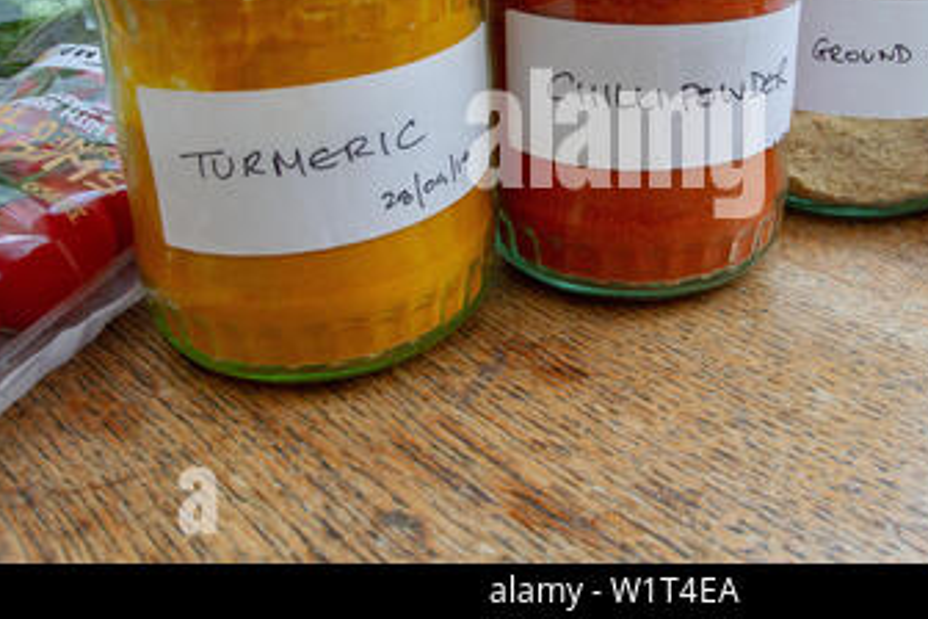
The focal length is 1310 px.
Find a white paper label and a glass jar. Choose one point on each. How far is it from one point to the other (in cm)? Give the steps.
White paper label: pixel (316, 156), depth ≈ 31.9 cm
Glass jar: pixel (294, 75), depth ≈ 30.9 cm
Offset in the image plane ≈ 1.9 cm
Depth offset = 31.9 - 30.9 = 1.0 cm
Straight-line distance = √(offset in the image plane² + depth offset²) = √(1.9² + 1.0²) = 2.1 cm
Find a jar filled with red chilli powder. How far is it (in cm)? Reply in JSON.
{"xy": [644, 34], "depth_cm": 34.7}
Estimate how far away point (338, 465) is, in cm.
32.1
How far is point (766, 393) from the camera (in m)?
0.348
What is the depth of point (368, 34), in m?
0.314
